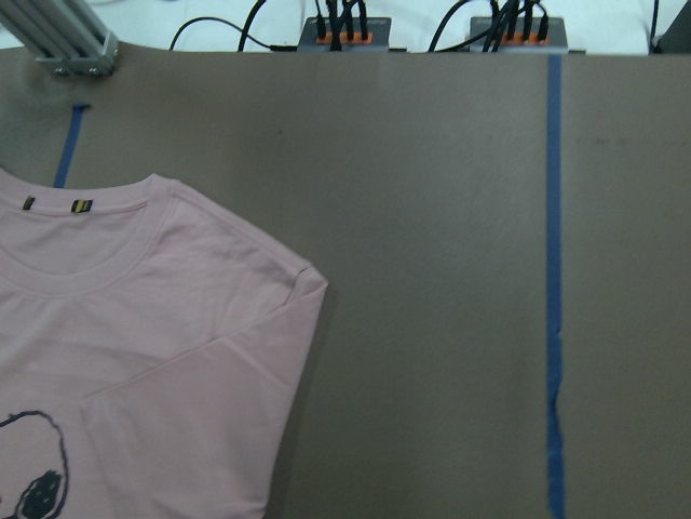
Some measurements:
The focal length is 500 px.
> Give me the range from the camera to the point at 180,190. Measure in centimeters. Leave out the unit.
40.5
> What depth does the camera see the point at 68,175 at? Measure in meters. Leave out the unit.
0.425
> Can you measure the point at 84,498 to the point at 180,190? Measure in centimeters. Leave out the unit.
23.6
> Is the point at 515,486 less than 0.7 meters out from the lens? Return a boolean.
true
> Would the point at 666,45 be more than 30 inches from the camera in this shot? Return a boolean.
false
